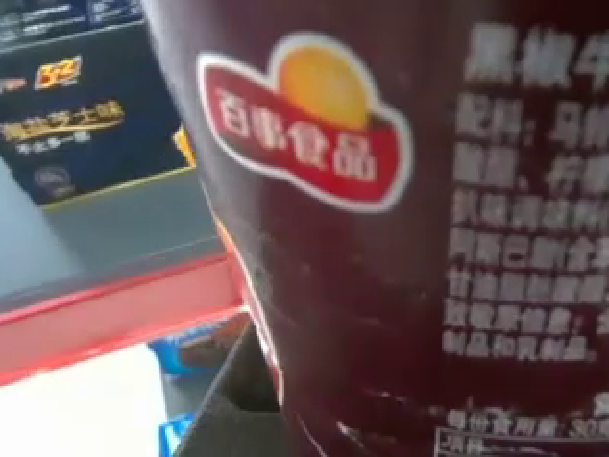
**Question:** Tell me the distance from the camera to the spot at (100,4). (Unit: inches) Answer in JSON.
**Answer:** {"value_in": 13.2}

**Question:** Please tell me the depth of the spot at (114,6) as seen from the camera. (Unit: inches) Answer in JSON.
**Answer:** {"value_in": 13.1}

**Question:** What's the depth of the spot at (133,108) in this frame? (Unit: inches) Answer in JSON.
**Answer:** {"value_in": 14.1}

**Question:** Calculate the distance from the spot at (118,6) to the spot at (133,108). (Unit: inches) Answer in JSON.
**Answer:** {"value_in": 2.0}

**Question:** Tell me how far into the scene the spot at (139,81) sits, measured from the camera. (Unit: inches) Answer in JSON.
**Answer:** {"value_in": 13.7}

